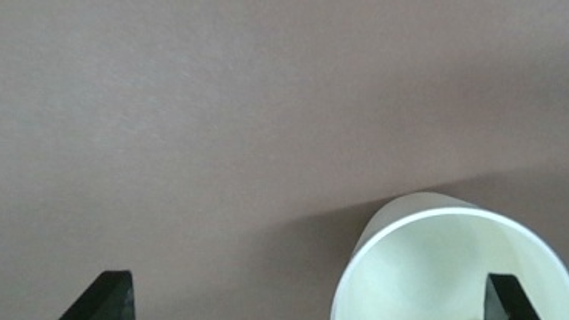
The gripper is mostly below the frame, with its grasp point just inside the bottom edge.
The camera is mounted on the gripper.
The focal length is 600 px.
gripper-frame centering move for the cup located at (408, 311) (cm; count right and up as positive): [3.7, -4.7]
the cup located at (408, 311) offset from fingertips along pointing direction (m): 0.092
